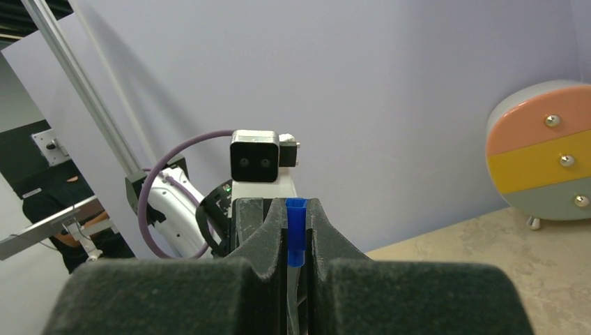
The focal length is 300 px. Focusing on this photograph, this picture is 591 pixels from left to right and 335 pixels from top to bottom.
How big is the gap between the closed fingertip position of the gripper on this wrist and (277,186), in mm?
121

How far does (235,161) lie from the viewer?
256mm

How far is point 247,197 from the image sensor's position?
0.244 meters

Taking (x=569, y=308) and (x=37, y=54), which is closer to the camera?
(x=569, y=308)

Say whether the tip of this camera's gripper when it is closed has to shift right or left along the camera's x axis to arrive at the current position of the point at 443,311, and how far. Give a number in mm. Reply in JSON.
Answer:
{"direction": "right", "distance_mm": 16}

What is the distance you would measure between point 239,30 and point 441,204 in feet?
2.173

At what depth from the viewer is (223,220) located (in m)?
0.321

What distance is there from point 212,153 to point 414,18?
1.977 ft

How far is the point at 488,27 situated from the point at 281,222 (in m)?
0.740

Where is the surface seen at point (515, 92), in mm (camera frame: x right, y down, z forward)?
(478, -176, 663)

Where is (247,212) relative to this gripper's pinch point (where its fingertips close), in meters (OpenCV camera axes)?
(-0.041, 0.016, 0.086)

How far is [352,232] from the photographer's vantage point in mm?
826

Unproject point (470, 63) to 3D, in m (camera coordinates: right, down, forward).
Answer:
(0.377, -0.240, 0.661)

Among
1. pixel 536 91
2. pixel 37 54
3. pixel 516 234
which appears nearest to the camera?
pixel 536 91

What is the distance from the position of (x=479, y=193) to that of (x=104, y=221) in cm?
128.1

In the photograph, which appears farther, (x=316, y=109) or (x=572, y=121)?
(x=316, y=109)

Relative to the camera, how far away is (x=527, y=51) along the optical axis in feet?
2.082

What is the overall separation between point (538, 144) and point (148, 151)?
3.050ft

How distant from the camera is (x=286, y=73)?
0.737m

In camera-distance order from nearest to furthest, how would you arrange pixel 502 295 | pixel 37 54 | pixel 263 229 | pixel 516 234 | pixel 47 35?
1. pixel 502 295
2. pixel 263 229
3. pixel 516 234
4. pixel 47 35
5. pixel 37 54

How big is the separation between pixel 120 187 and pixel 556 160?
115.8cm

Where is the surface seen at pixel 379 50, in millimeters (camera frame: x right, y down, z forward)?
(179, -276, 685)

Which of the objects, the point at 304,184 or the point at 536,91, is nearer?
the point at 536,91

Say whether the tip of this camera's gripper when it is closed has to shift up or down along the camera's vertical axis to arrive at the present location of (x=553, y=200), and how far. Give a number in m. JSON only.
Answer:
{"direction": "down", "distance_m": 0.037}

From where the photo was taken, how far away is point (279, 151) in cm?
25.9

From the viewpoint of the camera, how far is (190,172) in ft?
2.874

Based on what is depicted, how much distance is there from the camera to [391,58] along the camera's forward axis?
2.248 ft
